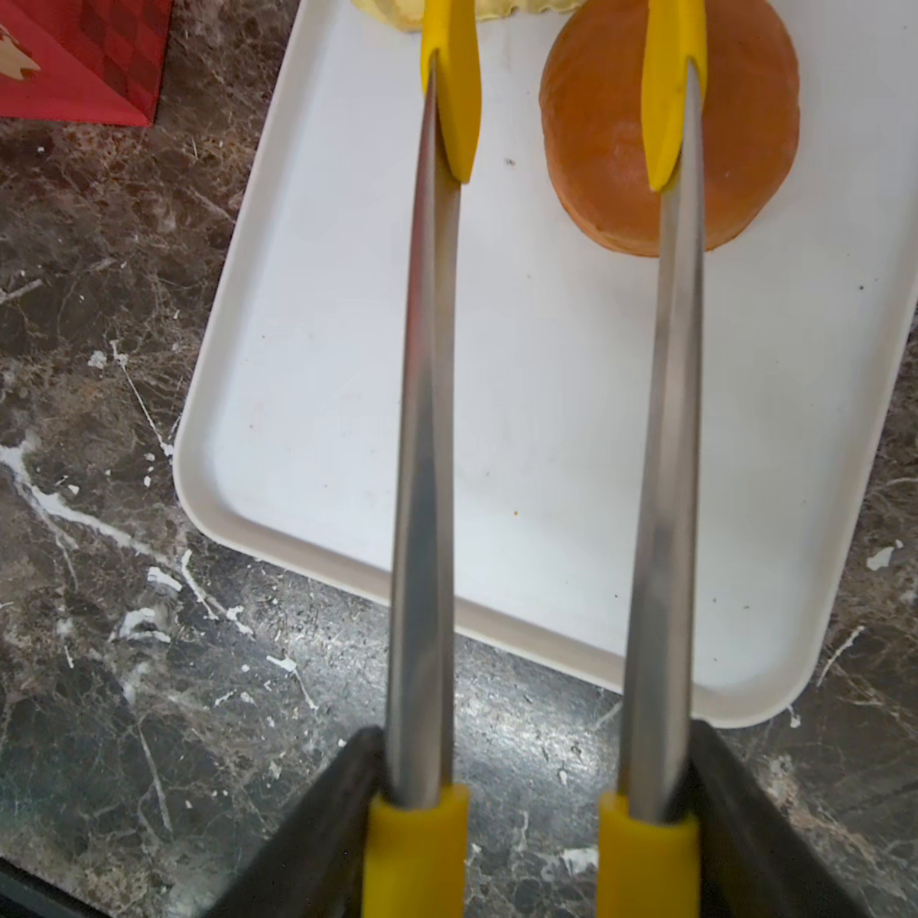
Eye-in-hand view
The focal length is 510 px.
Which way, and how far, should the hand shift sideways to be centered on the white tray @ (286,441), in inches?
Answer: 4.3 inches left.
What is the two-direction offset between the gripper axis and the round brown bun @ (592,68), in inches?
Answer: 0.7 inches right, 4.6 inches up.
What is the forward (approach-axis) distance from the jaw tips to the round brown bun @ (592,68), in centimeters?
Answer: 12.8 centimeters.
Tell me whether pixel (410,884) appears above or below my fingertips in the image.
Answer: Below.
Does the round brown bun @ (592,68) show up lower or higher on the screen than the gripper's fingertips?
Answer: Higher.
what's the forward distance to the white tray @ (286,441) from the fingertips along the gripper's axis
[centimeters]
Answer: 14.2 centimeters.
